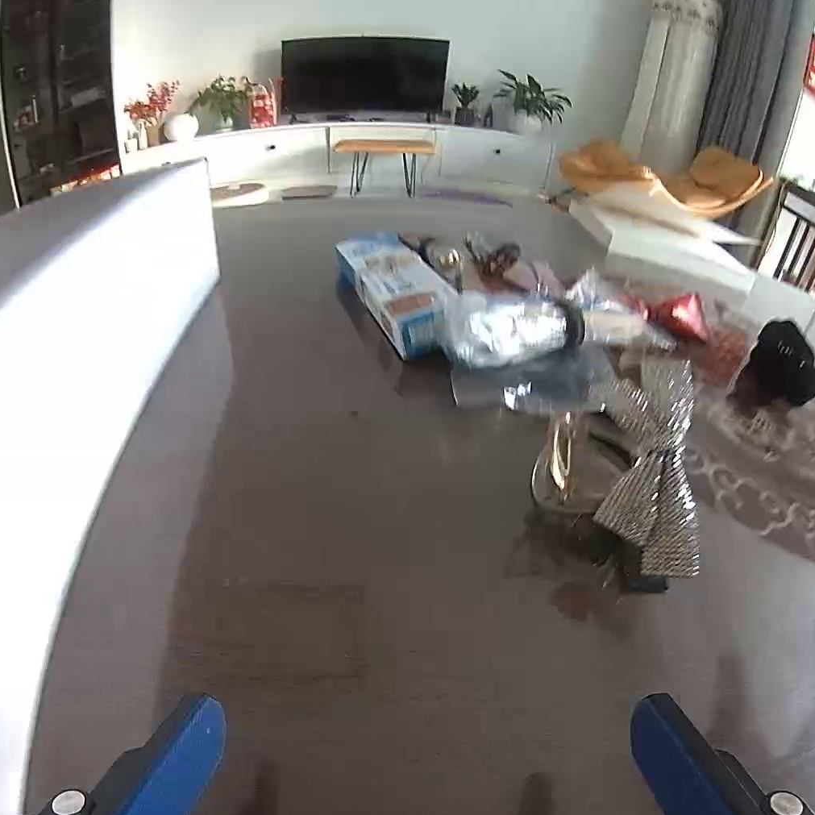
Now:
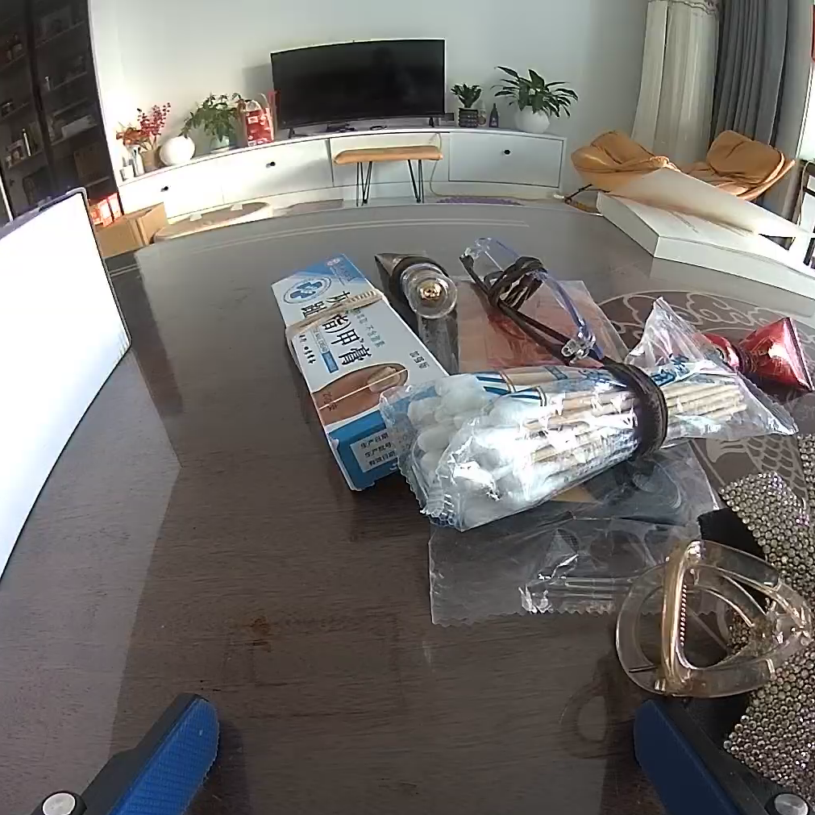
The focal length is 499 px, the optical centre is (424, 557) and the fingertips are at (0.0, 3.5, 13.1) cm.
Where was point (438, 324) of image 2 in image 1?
[449, 281]
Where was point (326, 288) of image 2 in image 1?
[378, 249]
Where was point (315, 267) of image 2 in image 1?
[366, 236]
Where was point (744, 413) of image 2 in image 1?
[639, 337]
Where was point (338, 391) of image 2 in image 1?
[397, 302]
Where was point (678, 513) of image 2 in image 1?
[592, 378]
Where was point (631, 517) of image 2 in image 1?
[565, 376]
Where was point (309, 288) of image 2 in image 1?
[365, 248]
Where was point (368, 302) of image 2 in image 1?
[409, 260]
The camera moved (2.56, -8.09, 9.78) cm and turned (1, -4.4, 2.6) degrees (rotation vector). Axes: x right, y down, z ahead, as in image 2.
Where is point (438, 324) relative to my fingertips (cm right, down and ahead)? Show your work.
Match in image 1: (449, 281)
Lens distortion: large, but it mostly cancels out here
With the camera's turn undone = (449, 281) rotated by (-1, 4.4, -2.6) degrees = (475, 289)
Shift in x = 475 - 438 = 37 px
Pixels from centre = 475 - 424 = 51 px
Depth = (focal length * move right - pixels from centre * move ahead) / shift = (499 * 2.56 - 51 * 9.78) / 37 = (1277.44 - 498.78) / 37 = 778.66 / 37 = 21.0 cm
Right of the camera: about 0.6 cm
Down from the camera: about -10.6 cm
Offset = (right, down, depth) - fingertips = (0.6, -10.6, 21.0) - (0.0, 3.5, 13.1) = (0.6, -14.1, 7.9) cm
Is that point where the fingertips would close? no
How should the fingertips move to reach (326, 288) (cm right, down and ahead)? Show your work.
Match in image 1: (378, 249)
Lens distortion: large, but it mostly cancels out here
With the camera's turn undone = (378, 249) rotated by (-1, 4.4, -2.6) degrees = (403, 264)
Shift in x = 403 - 326 = 77 px
Pixels from centre = 403 - 424 = -21 px
Depth = (focal length * move right - pixels from centre * move ahead) / shift = (499 * 2.56 - (-21) * 9.78) / 77 = (1277.44 - (-205.38)) / 77 = 1482.82 / 77 = 19.3 cm
Right of the camera: about -4.3 cm
Down from the camera: about -11.9 cm
Offset = (right, down, depth) - fingertips = (-4.3, -11.9, 19.3) - (0.0, 3.5, 13.1) = (-4.3, -15.4, 6.2) cm
Is that point where the fingertips would close? no
